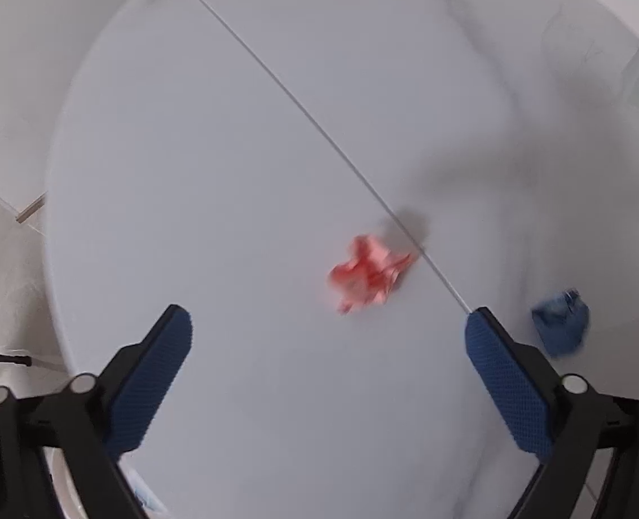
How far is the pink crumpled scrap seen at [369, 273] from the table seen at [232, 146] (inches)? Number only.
5.2
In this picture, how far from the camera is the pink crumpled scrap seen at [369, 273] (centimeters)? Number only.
19.7
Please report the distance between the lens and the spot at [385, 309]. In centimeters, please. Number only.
19.7
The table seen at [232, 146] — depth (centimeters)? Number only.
23.3
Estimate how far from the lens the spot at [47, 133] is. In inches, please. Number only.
32.9
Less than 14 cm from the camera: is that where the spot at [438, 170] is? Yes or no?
no
